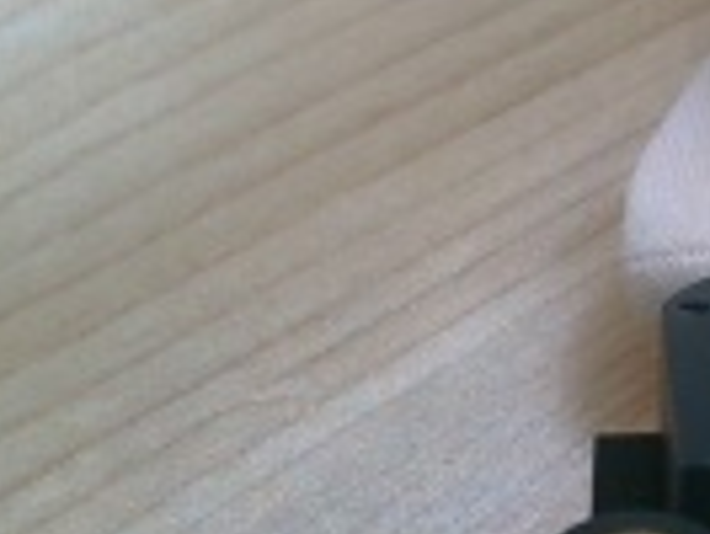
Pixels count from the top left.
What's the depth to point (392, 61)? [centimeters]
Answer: 14.3 cm.
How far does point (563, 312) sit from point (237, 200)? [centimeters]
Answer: 3.7 cm.
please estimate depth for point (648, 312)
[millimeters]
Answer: 112 mm.
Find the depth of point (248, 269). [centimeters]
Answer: 12.6 cm.
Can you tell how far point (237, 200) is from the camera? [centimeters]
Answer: 13.1 cm.
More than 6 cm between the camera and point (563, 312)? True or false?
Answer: True.
